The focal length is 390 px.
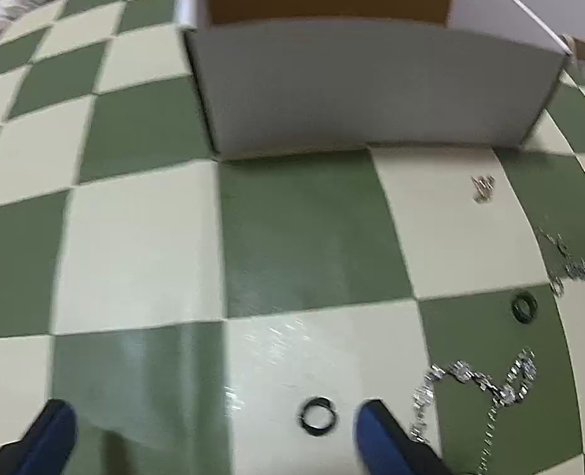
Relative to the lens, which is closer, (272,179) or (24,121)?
(272,179)

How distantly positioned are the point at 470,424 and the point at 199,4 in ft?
0.70

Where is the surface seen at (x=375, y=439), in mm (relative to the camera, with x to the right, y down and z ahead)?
(25, 53, 93)

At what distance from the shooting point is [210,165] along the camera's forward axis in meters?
0.18

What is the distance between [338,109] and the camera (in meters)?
0.17

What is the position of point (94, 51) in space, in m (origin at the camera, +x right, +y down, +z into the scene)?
(-0.141, -0.149, 0.245)

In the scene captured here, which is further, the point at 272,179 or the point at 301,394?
the point at 272,179

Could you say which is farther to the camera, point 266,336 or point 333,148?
point 333,148

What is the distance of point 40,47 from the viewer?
0.26 m

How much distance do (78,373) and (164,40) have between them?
230 mm

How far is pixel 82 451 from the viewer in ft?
0.37

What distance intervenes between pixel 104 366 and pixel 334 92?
5.73 inches

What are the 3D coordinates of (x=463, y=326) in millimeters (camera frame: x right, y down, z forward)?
(70, 33, 143)

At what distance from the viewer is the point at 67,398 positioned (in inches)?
4.79

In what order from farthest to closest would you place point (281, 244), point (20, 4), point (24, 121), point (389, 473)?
1. point (20, 4)
2. point (24, 121)
3. point (281, 244)
4. point (389, 473)

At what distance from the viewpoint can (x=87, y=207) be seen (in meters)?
0.17

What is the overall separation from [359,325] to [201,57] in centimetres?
11.7

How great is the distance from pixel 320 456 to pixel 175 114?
18.1 centimetres

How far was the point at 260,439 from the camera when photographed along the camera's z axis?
0.12 m

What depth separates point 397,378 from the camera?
5.21 inches

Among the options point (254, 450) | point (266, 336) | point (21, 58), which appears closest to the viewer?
point (254, 450)

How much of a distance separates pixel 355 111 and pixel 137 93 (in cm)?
13.2

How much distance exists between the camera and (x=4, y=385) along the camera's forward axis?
4.76 inches
